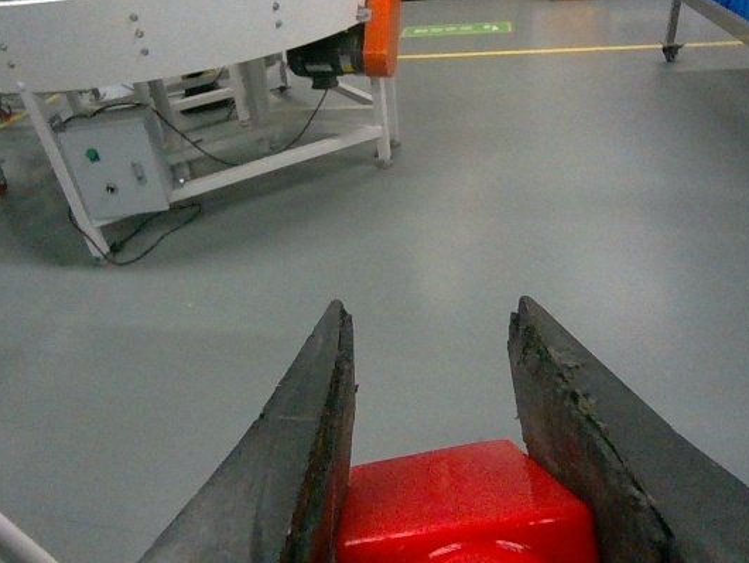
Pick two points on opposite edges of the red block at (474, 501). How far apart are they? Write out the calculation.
True size ≈ 3.1 cm
Opposite edges: (346, 501), (581, 501)
Size in the image = 581 − 346 = 235 px
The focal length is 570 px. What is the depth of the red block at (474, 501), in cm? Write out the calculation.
Depth = focal length × true size / size in the image = 570 × 3.1 / 235 = 7.5 cm
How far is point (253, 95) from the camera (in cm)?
239.1
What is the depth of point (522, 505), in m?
0.073
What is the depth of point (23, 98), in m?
1.637
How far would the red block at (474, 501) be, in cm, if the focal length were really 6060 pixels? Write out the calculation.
Depth = focal length × true size / size in the image = 6060 × 3.1 / 235 = 79.9 cm
